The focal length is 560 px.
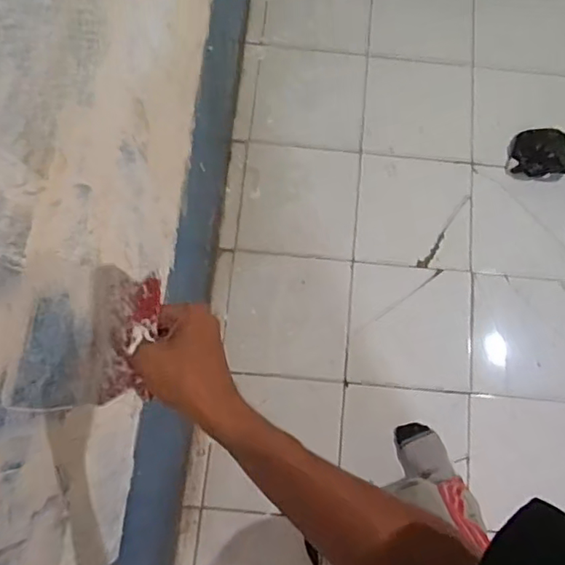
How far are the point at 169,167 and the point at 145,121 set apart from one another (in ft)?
0.446

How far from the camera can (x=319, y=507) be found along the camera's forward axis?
42.8 centimetres

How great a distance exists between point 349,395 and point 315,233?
416mm

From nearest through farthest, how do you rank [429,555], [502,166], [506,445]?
[429,555] → [506,445] → [502,166]

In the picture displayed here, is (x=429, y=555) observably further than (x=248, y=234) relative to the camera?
No

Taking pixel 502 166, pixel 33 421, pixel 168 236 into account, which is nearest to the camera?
pixel 33 421

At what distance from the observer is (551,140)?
145.1 centimetres

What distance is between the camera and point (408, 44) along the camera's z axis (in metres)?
1.620

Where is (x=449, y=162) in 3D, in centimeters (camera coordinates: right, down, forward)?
(46.7, -33.4, 151.2)

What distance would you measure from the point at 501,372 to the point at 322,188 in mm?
653

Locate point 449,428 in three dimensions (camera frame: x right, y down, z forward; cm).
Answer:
(41.1, 35.4, 136.1)

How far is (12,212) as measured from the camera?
449 mm

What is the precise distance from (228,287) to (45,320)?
2.996 feet

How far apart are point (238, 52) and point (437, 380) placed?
1021mm

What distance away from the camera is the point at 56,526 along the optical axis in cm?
60.7

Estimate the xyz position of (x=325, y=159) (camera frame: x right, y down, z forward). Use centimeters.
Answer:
(12.0, -33.0, 147.7)

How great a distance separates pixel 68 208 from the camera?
55.1 centimetres

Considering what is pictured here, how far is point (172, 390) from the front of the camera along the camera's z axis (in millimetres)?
440

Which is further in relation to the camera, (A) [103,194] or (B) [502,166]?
(B) [502,166]

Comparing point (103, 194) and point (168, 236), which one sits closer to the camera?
point (103, 194)

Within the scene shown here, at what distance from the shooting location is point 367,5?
5.267ft

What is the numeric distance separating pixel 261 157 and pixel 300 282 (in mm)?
357

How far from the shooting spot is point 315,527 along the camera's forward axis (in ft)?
1.421
